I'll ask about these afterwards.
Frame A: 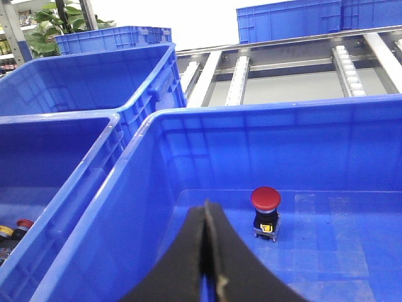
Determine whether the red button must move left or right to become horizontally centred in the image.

Left.

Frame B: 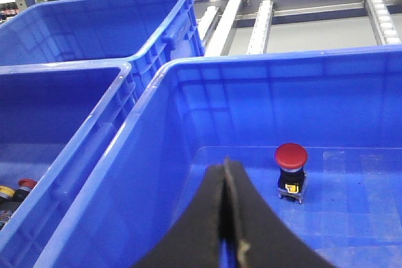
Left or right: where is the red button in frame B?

Right.

